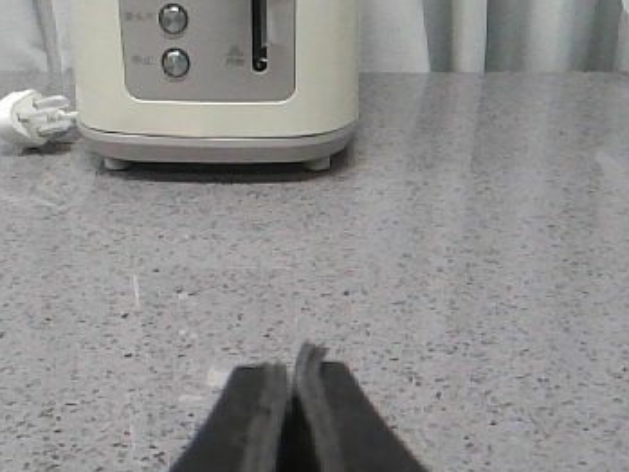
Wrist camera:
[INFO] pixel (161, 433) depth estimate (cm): 25.9
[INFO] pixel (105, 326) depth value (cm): 31.6
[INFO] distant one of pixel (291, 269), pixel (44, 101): pixel (44, 101)
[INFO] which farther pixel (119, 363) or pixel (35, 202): pixel (35, 202)
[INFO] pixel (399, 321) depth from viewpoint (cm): 32.1
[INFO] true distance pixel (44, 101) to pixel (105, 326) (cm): 21.6
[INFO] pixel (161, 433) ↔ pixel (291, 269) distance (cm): 11.5
